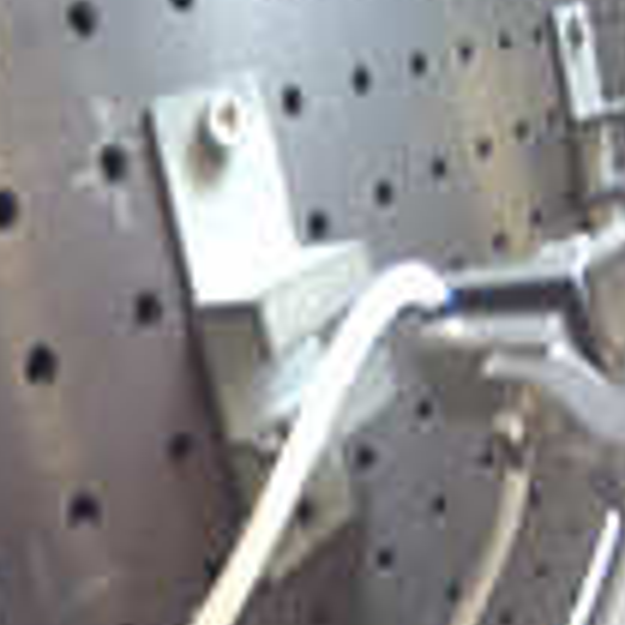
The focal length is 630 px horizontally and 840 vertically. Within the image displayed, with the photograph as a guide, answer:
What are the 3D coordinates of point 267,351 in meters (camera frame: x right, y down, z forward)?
(-0.008, 0.005, 0.117)

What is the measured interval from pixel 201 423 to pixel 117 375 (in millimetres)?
22

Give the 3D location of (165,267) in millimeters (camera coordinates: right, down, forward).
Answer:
(-32, -7, 133)

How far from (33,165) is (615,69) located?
10.21 inches

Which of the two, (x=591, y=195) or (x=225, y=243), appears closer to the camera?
(x=225, y=243)

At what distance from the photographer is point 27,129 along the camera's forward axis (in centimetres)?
11.4

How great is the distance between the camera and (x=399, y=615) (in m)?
0.18

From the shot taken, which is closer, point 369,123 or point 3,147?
point 3,147

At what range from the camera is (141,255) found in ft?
0.43

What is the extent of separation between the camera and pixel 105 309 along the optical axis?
0.12m

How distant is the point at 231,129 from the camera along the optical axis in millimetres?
138

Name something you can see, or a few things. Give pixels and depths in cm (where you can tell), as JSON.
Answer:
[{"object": "fixture", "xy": [261, 255], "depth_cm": 14.4}, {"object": "cable", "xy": [309, 465]}]

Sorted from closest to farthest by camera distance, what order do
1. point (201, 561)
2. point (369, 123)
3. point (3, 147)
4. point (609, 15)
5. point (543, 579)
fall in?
point (3, 147), point (201, 561), point (369, 123), point (543, 579), point (609, 15)

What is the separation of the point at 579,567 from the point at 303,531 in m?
0.15

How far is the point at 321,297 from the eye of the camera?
0.12m

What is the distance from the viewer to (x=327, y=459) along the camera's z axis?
15.6 cm

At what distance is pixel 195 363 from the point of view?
5.42 inches

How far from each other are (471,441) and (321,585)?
0.07 metres
